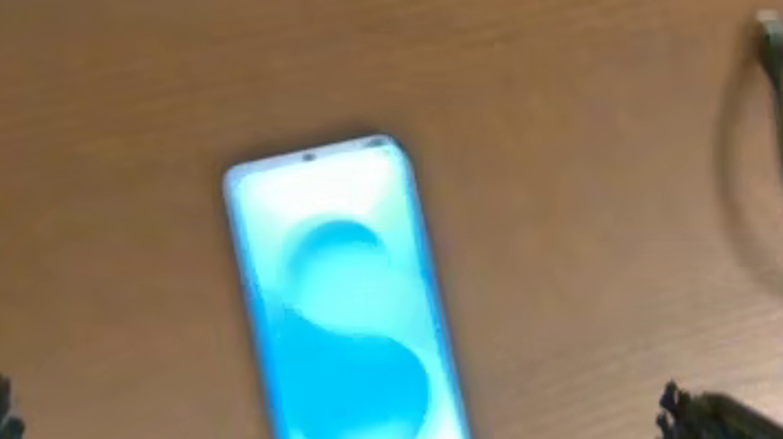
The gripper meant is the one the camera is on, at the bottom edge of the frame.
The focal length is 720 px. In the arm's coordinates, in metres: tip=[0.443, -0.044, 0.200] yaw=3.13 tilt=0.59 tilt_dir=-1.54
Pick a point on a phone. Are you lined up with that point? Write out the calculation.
Phone: at (320, 201)
Going straight down, the gripper lands at: (363, 318)
Offset right in the picture ≈ -0.019 m
Offset up in the picture ≈ 0.049 m
Picture right, in the arm's axes = (cos(yaw), sin(yaw)) = (cos(3.13), sin(3.13)) = (-1.000, 0.012)
Picture up, in the arm's axes = (-sin(yaw), cos(yaw)) = (-0.012, -1.000)
Move = offset right × picture right + offset up × picture up = -0.019 × (-1.000, 0.012) + 0.049 × (-0.012, -1.000) = (0.018, -0.049) m
Target = tip + move = (0.443, -0.044) + (0.018, -0.049) = (0.461, -0.093) m
Distance to move = √(0.018² + (-0.049)²) = 0.052 m
Lined up (within 0.02 m)? 0.052 ≥ 0.02, so no
